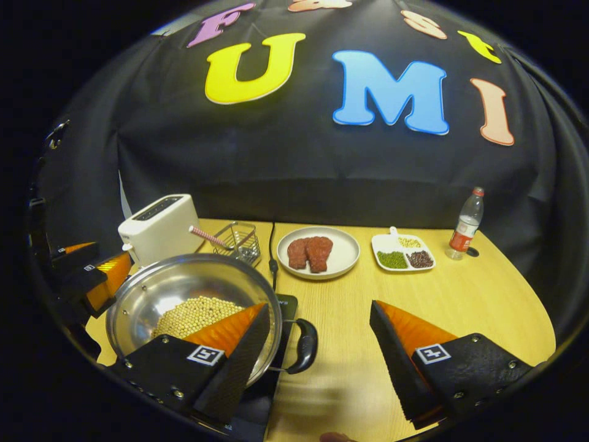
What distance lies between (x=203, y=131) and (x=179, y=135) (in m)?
0.11

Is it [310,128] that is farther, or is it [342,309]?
[310,128]

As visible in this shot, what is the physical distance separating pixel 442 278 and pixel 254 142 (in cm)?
65.2

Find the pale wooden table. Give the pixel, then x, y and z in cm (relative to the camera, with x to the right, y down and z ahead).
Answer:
(451, 301), at (32.5, 19.3, 28.4)

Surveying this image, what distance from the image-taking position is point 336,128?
476 mm

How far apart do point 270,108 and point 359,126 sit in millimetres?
254

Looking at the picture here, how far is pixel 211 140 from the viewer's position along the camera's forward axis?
1.785 ft

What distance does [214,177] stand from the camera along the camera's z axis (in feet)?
1.99

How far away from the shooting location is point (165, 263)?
0.28 metres

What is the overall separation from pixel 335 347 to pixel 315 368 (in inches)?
2.14

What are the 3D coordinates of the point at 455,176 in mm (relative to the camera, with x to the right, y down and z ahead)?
(492, -164, 447)

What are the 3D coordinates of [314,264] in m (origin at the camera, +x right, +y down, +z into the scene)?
(0.043, 0.110, 0.425)

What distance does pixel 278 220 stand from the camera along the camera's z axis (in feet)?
2.13

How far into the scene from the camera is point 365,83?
39.4cm

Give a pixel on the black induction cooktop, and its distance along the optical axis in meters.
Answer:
(288, 302), 0.284 meters

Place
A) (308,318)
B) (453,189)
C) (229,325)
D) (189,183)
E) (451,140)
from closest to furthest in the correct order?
1. (229,325)
2. (308,318)
3. (451,140)
4. (453,189)
5. (189,183)

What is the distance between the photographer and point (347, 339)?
265 millimetres

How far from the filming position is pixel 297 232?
1.786 ft

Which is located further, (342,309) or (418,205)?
(418,205)
